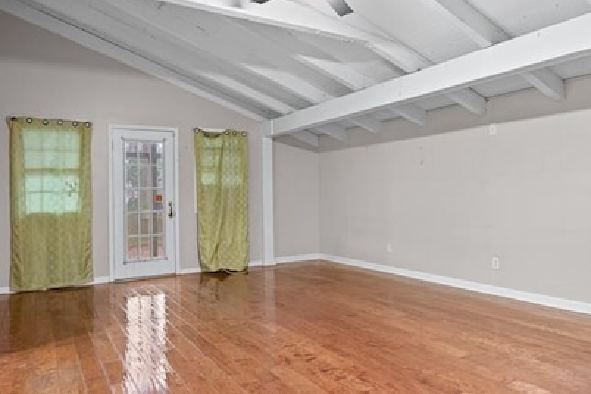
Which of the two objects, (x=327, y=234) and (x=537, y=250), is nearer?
(x=537, y=250)

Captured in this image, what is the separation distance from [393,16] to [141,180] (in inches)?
164

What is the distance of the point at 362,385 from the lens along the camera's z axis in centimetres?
274

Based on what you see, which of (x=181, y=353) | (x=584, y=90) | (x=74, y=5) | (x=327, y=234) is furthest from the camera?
(x=327, y=234)

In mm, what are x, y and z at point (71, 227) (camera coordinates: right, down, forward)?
(-2948, 401, 5910)

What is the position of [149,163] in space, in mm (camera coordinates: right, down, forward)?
(-2142, -478, 6614)

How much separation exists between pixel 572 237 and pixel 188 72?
5.22m

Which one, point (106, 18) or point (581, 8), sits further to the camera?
point (106, 18)

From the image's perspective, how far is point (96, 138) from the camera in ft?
20.4

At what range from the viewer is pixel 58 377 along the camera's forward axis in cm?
294

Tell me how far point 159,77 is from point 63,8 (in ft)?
5.10

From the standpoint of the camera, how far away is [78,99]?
6123 millimetres

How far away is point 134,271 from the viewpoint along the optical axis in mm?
6421

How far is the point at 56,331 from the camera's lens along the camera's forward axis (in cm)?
397

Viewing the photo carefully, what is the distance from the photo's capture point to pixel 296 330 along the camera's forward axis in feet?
12.8

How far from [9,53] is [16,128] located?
979 mm

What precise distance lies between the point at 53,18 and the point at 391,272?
5769 millimetres

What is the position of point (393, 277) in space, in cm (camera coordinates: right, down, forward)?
(139, 114, 638)

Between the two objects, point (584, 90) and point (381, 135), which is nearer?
point (584, 90)

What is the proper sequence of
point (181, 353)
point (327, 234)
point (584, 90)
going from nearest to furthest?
point (181, 353)
point (584, 90)
point (327, 234)

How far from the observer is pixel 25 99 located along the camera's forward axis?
5803 mm

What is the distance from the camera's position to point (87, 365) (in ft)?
10.3

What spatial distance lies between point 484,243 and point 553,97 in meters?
1.75
